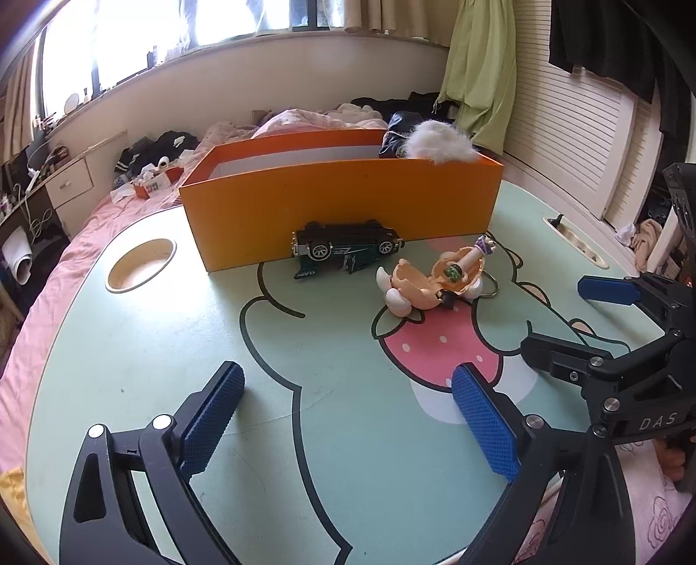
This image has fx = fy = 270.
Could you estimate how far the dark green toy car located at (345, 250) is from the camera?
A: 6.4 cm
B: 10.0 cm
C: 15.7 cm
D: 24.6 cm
C
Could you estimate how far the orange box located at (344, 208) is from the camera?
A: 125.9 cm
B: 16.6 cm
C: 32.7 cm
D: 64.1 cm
B
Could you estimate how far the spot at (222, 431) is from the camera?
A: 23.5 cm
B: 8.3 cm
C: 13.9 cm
B
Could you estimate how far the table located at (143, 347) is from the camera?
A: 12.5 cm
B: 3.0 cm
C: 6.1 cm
A
